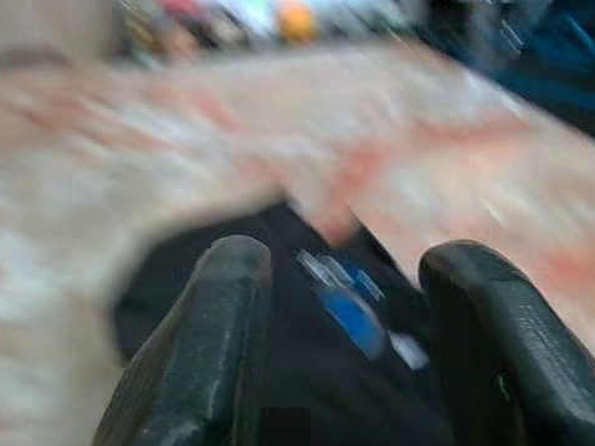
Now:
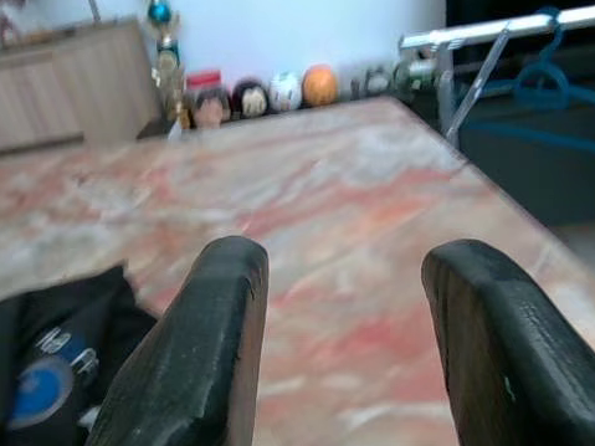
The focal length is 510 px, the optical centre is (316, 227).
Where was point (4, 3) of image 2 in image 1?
out of view
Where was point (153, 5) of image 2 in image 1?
out of view
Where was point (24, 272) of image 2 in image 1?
[120, 202]
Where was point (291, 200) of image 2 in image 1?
[400, 128]
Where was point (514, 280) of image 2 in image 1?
on the gripper
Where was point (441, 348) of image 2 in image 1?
on the gripper
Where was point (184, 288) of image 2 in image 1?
on the gripper
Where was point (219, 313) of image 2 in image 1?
on the gripper
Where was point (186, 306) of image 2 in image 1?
on the gripper
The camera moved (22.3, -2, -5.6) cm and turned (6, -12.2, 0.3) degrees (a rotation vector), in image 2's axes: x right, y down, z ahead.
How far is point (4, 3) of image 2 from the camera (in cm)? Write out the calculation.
In image 1: out of view, so can't triangulate
Estimated depth ≈ 115.9 cm
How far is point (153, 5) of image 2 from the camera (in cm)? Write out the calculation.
In image 1: out of view, so can't triangulate
Estimated depth ≈ 139.3 cm
